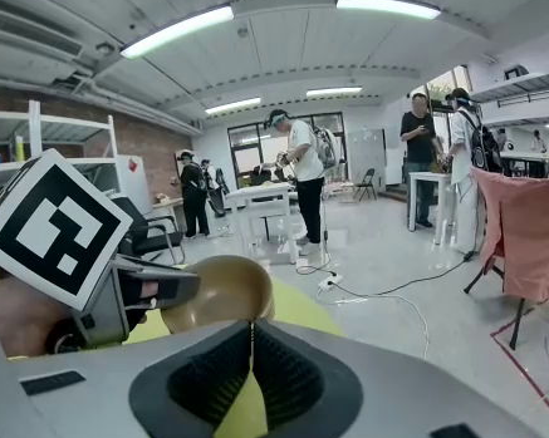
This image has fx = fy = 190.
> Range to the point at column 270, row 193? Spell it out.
one hundred eighty-two centimetres
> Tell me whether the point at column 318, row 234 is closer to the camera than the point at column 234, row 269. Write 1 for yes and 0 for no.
0
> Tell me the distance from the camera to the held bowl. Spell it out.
twenty-two centimetres
